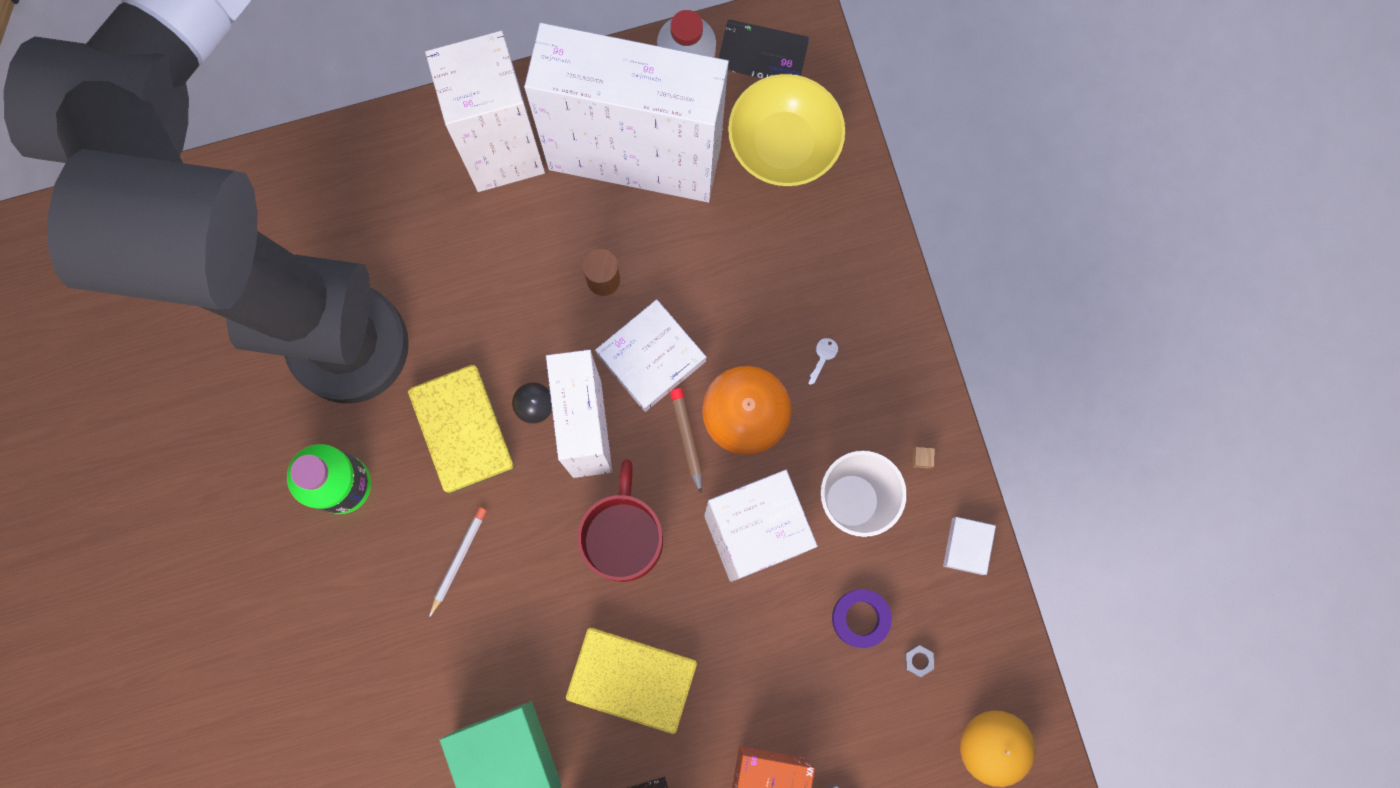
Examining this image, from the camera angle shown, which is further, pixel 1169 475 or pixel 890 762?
pixel 1169 475

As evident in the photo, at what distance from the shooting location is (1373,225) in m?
2.05

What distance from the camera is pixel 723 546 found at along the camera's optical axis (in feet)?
3.88

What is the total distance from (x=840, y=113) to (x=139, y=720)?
0.89 m

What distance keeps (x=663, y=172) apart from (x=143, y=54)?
0.49 meters

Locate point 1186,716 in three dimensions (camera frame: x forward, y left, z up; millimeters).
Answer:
(1931, -684, -453)

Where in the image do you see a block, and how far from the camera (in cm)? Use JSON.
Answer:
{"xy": [969, 546], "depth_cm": 130.6}

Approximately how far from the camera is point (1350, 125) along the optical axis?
6.791 feet

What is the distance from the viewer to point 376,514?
1.32 m

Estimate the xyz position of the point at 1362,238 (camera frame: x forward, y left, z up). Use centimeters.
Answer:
(204.3, -98.5, 23.1)

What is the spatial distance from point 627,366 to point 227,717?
0.50 meters

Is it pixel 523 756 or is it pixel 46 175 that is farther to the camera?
pixel 46 175

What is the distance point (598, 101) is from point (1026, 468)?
1.06 meters

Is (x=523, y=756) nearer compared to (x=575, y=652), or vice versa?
(x=523, y=756)

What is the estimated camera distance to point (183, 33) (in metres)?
0.99

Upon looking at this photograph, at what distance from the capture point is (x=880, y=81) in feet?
6.79

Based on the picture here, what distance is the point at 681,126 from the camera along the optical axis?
1.18m

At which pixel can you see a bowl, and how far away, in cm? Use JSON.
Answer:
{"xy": [786, 130], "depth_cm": 138.5}

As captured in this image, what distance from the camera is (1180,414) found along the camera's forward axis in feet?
6.55
